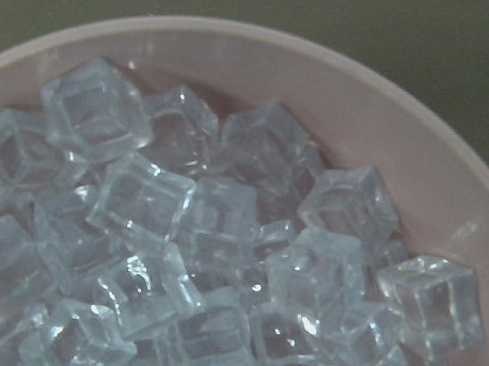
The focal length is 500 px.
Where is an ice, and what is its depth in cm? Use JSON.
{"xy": [97, 122], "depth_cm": 14.4}
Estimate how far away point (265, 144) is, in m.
0.156
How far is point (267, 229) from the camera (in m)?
0.157
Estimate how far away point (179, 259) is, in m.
0.153
